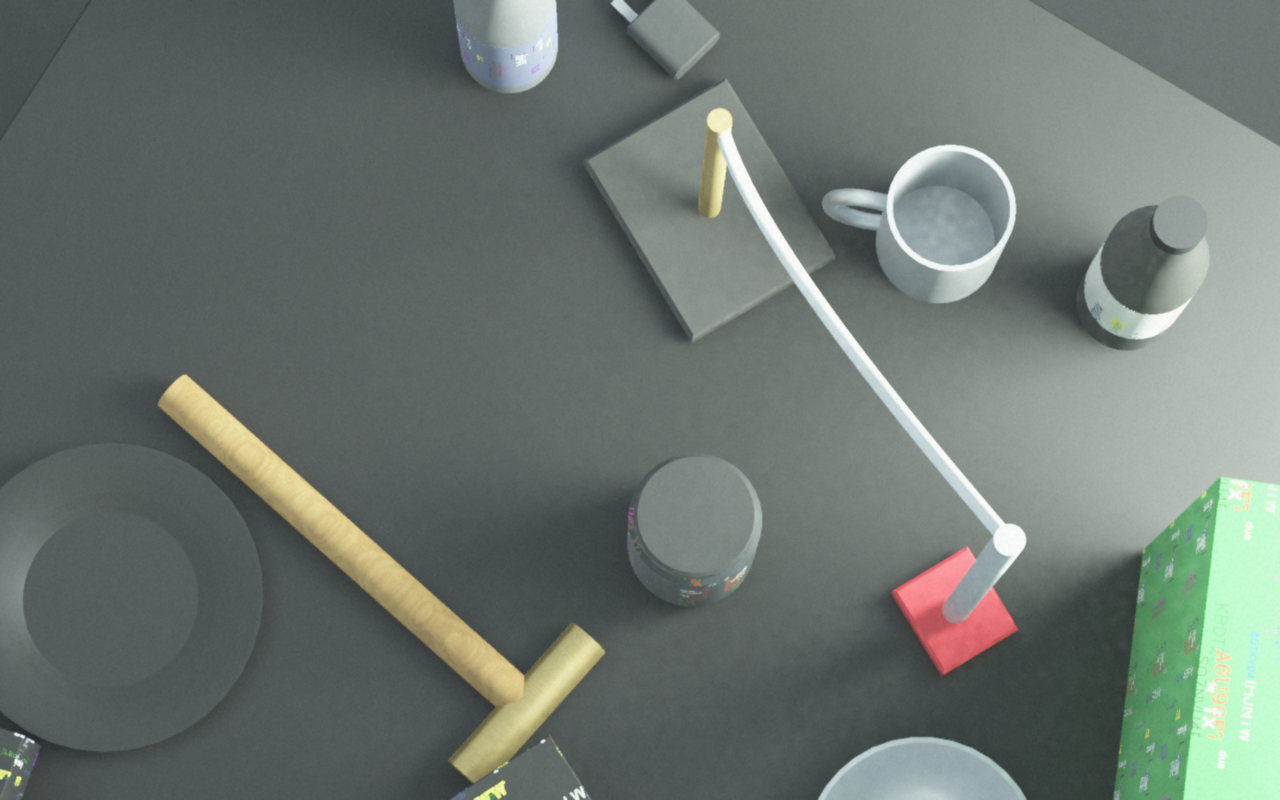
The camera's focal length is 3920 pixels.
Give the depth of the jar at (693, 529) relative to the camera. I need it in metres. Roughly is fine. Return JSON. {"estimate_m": 2.2}
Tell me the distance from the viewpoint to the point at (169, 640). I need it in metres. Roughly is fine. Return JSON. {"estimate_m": 2.3}
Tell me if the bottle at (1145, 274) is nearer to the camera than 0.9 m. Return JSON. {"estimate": false}
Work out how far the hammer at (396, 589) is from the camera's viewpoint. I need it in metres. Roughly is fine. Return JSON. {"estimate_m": 2.3}
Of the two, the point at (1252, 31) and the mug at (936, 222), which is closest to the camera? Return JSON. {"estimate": "mug at (936, 222)"}
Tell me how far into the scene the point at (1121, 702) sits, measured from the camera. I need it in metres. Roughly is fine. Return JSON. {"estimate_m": 2.3}
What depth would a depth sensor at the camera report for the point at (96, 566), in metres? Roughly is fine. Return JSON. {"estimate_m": 2.3}
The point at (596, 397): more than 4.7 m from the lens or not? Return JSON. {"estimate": false}
